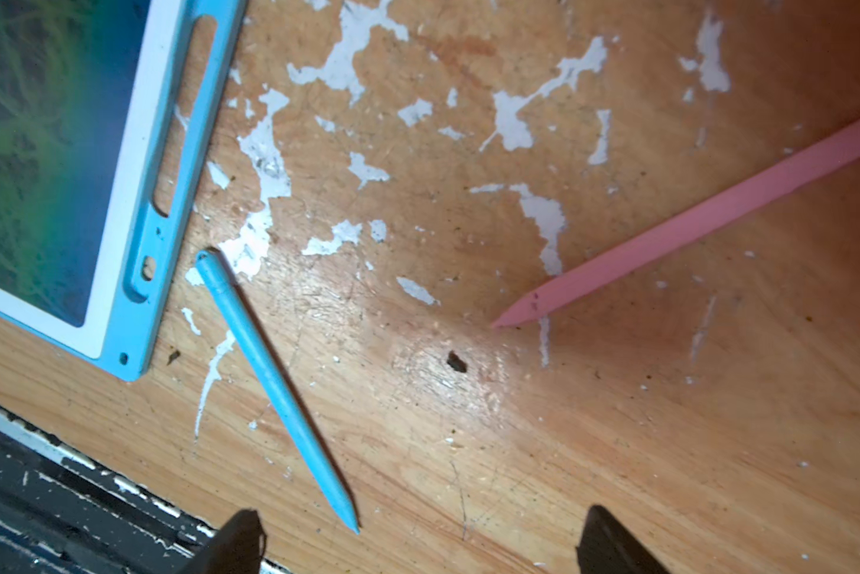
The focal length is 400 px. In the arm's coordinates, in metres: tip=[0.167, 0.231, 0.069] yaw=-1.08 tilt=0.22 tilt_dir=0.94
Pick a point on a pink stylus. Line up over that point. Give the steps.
Pink stylus: pixel (696, 221)
Going straight down, the gripper lands at: (440, 411)
Gap right in the image ≈ 0.077 m
Gap up in the image ≈ 0.065 m
Image right, in the arm's axes = (cos(yaw), sin(yaw)) = (cos(-1.08), sin(-1.08)) = (0.471, -0.882)
Image up, in the arm's axes = (-sin(yaw), cos(yaw)) = (0.882, 0.471)
Move = gap right · image right + gap up · image up = 0.077 · (0.471, -0.882) + 0.065 · (0.882, 0.471) = (0.094, -0.037) m
Goal = tip + move = (0.167, 0.231) + (0.094, -0.037) = (0.261, 0.194) m
Length of the move = √(0.094² + (-0.037)²) = 0.101 m
Lined up already (within 0.02 m)? 0.101 ≥ 0.02, so no
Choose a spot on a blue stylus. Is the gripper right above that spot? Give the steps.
Blue stylus: pixel (275, 387)
Going straight down, the gripper lands at: (440, 411)
Gap right in the image ≈ -0.061 m
Gap up in the image ≈ 0.007 m
Image right, in the arm's axes = (cos(yaw), sin(yaw)) = (cos(-1.08), sin(-1.08)) = (0.471, -0.882)
Image up, in the arm's axes = (-sin(yaw), cos(yaw)) = (0.882, 0.471)
Move = gap right · image right + gap up · image up = -0.061 · (0.471, -0.882) + 0.007 · (0.882, 0.471) = (-0.023, 0.057) m
Goal = tip + move = (0.167, 0.231) + (-0.023, 0.057) = (0.144, 0.288) m
Length of the move = √((-0.023)² + 0.057²) = 0.061 m
Lined up (within 0.02 m)? 0.061 ≥ 0.02, so no
